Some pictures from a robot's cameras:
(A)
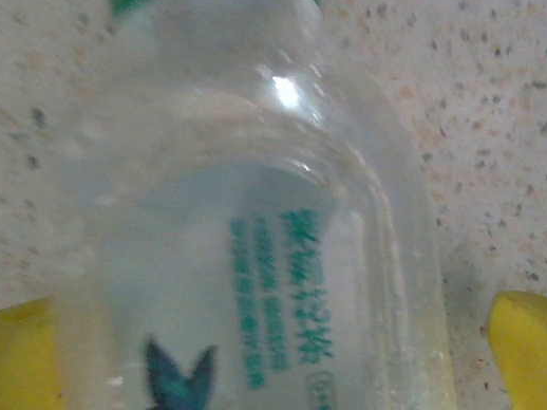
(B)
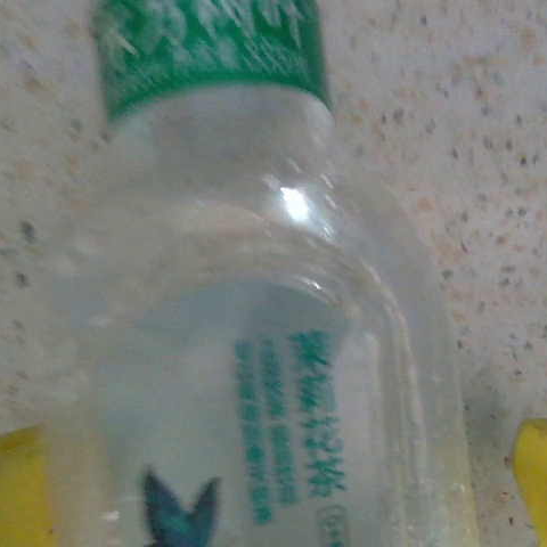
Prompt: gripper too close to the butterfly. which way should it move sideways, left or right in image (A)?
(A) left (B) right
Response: B

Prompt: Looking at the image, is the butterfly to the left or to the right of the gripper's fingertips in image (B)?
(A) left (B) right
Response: A

